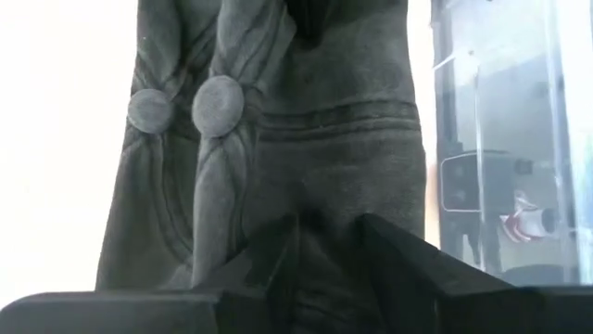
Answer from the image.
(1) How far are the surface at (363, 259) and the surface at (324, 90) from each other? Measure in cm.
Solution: My estimate is 6.2 cm.
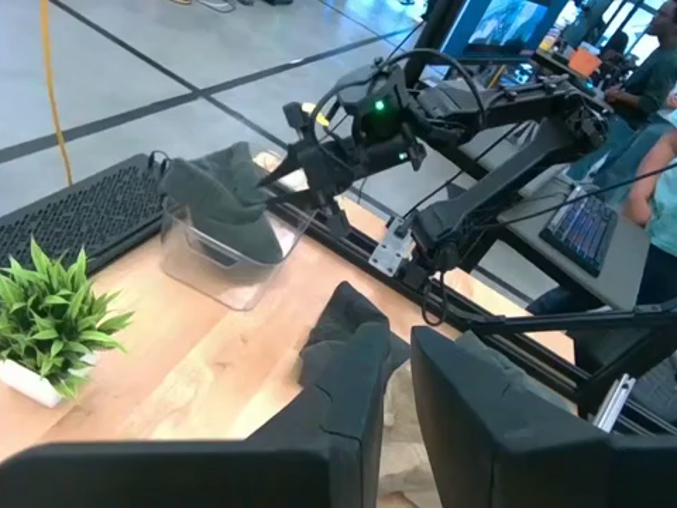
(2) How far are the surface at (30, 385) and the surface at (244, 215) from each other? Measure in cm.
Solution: My estimate is 31.8 cm.
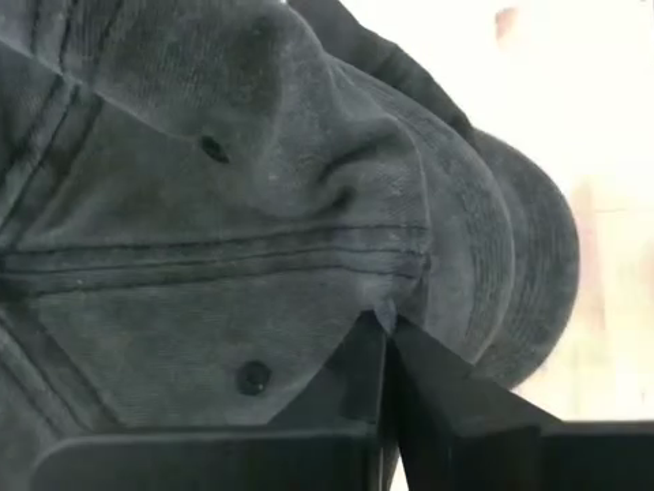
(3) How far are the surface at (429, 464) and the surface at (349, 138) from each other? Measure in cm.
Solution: My estimate is 6.8 cm.
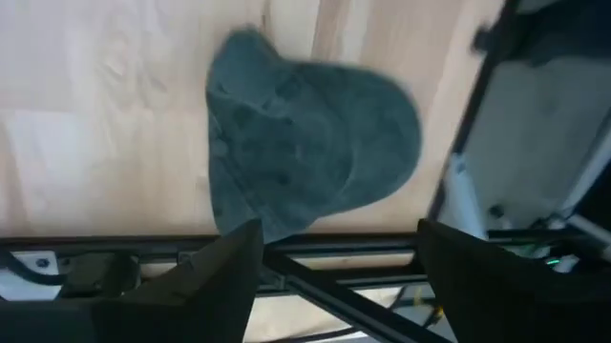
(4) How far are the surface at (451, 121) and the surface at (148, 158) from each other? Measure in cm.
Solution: My estimate is 28.3 cm.
